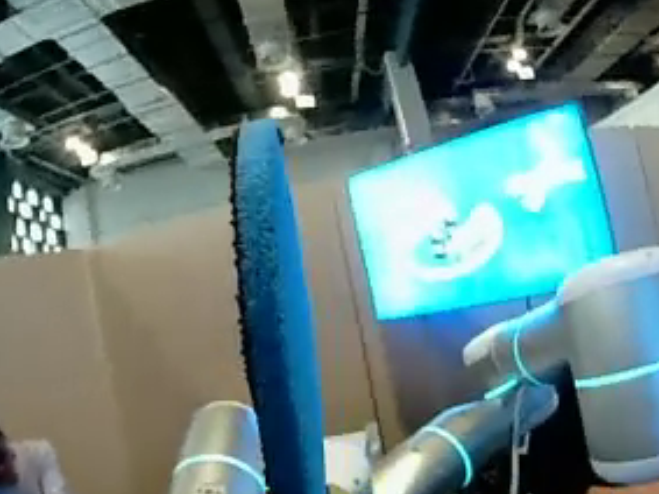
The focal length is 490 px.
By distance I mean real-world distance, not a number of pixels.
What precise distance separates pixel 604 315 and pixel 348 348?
6.797ft

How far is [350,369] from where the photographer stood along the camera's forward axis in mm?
2322

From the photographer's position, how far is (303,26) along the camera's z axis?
18.823 feet

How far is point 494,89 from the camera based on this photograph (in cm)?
724.3

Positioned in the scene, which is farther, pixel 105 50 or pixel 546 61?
pixel 546 61

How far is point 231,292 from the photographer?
248.8cm

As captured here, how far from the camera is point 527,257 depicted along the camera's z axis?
1690mm

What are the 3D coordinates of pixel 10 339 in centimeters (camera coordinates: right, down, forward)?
(-167.3, 44.4, 216.0)

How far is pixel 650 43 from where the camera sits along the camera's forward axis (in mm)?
5980

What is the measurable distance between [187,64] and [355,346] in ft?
16.388

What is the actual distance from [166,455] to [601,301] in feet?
8.600

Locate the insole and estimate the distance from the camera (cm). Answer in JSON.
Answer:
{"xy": [275, 355], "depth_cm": 7.0}

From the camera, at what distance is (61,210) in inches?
285.02

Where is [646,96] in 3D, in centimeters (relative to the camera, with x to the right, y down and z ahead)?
(230.0, -115.6, 294.8)

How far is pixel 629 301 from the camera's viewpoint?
30.2 centimetres

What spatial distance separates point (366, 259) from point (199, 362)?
41.55 inches

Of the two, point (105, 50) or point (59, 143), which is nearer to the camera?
point (105, 50)

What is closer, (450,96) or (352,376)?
(352,376)
